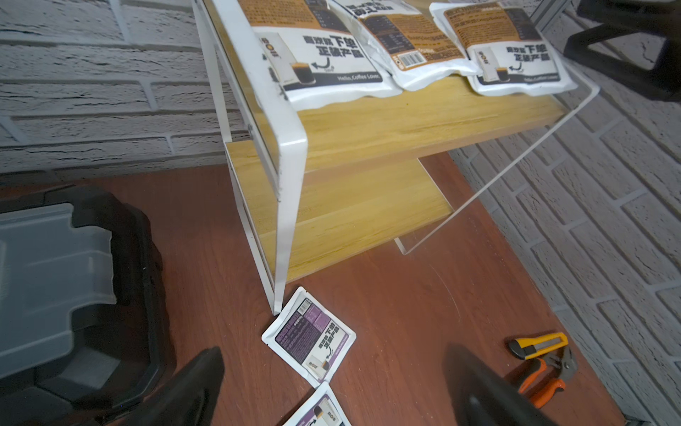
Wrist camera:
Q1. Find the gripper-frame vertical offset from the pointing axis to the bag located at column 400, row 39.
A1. up by 0.118 metres

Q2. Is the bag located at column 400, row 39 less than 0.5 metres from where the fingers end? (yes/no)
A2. yes

